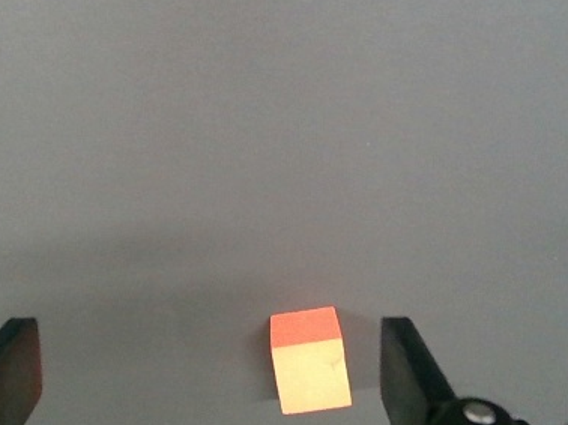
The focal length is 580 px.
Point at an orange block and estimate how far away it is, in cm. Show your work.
Pixel: (304, 337)
Edges: (301, 310), (316, 410)
Size in pixels = √((316 − 301)² + (410 − 310)²) = 101 px
Actual size ≈ 8.4 cm
Depth = focal length × actual size ÷ size in pixels = 580 × 8.4 ÷ 101 = 48.2 cm
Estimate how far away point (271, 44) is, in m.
0.508
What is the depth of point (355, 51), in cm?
50.6
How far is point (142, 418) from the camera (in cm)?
57.0
